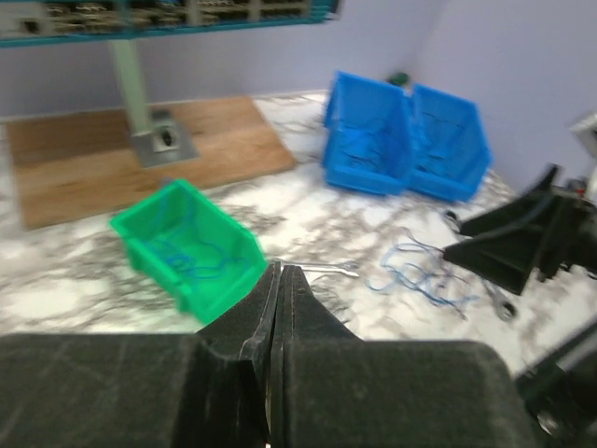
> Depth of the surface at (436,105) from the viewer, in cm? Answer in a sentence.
The camera sees the surface at (436,105) at a depth of 81.5 cm.
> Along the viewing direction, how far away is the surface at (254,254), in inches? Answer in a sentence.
The surface at (254,254) appears at a camera distance of 19.5 in.
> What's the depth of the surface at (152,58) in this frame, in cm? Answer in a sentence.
The surface at (152,58) appears at a camera distance of 65.9 cm.
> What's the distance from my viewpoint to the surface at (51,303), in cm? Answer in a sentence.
In this image, the depth of the surface at (51,303) is roughly 44.7 cm.
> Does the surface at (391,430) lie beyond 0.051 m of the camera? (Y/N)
N
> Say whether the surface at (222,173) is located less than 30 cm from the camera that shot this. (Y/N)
N
